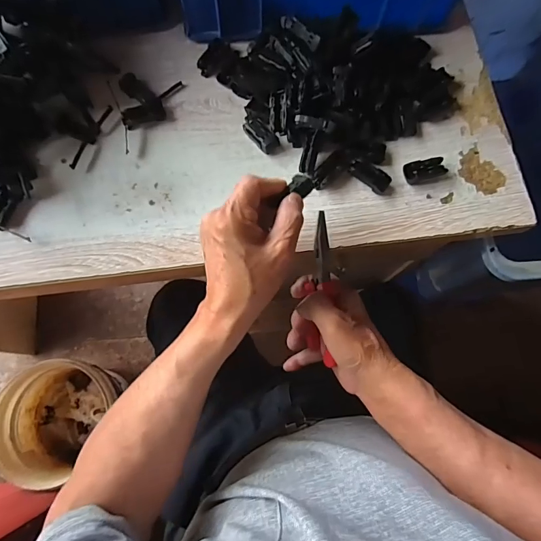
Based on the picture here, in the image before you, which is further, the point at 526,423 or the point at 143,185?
the point at 526,423

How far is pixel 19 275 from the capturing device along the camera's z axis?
0.398 metres

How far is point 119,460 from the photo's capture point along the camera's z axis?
12.50 inches

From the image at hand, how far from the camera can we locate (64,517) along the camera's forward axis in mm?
300

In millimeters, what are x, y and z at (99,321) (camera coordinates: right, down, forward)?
(-495, 147, 1121)

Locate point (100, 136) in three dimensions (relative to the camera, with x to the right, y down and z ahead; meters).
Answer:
(-0.194, -0.153, 0.442)

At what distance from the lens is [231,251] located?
31.3 cm

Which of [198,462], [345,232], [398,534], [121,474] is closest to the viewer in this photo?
[398,534]

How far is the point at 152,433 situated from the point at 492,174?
443 mm

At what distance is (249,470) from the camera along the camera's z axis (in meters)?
0.382

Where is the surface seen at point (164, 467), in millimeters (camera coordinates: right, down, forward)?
(-93, 172, 338)

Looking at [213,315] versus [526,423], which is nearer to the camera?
[213,315]

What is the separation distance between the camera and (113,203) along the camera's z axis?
16.60 inches

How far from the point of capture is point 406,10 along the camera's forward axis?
45.2 cm

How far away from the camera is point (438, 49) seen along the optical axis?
48.3 cm

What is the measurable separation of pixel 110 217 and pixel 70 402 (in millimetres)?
793

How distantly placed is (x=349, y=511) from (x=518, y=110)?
0.898 meters

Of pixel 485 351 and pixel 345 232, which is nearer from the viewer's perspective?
pixel 345 232

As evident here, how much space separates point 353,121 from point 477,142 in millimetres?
150

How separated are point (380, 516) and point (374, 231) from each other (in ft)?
0.862

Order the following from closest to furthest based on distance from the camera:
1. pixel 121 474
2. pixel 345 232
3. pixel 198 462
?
pixel 121 474
pixel 345 232
pixel 198 462

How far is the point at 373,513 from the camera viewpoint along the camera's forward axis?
0.949ft

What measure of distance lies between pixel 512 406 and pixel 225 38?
1.271 metres
